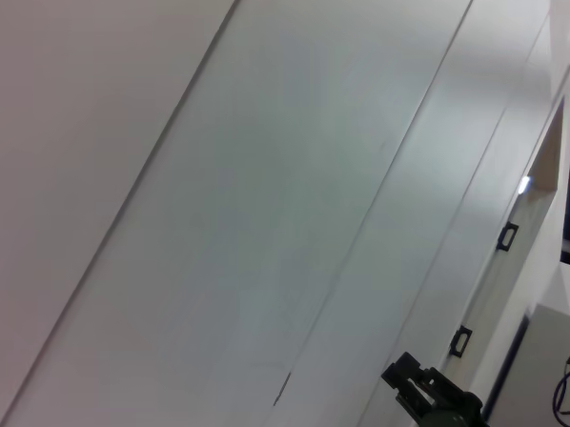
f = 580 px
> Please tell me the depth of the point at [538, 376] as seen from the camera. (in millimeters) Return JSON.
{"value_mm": 1594}
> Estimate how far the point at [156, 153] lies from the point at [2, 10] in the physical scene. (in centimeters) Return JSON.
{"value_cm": 11.4}
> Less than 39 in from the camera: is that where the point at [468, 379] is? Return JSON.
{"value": false}
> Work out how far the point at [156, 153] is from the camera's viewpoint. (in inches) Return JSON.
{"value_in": 13.4}
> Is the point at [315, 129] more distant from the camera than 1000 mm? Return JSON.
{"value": false}
